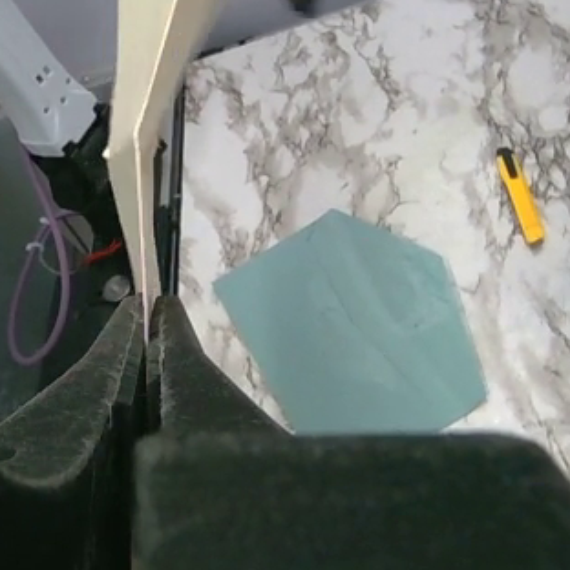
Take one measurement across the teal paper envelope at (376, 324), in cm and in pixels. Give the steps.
True size ≈ 16.3 cm
Opposite edges: (269, 384), (451, 284)
Size in the image = √((451 - 269)² + (384 - 284)²) = 208 px
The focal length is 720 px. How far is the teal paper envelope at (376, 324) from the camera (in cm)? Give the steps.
Distance from the camera = focal length · true size / size in the image = 720 · 16.3 / 208 = 56.4 cm
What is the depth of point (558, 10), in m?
0.687
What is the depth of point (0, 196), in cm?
86.8
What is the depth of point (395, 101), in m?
0.703
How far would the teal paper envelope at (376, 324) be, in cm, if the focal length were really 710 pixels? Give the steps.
Distance from the camera = focal length · true size / size in the image = 710 · 16.3 / 208 = 55.6 cm
